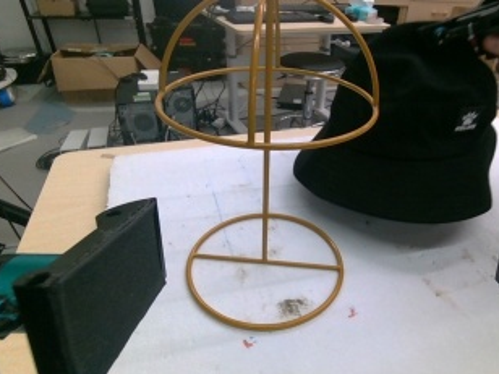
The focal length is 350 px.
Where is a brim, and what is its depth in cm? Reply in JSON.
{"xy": [431, 191], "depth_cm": 37.5}
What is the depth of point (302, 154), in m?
0.454
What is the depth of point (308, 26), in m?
1.583
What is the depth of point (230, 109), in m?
2.035
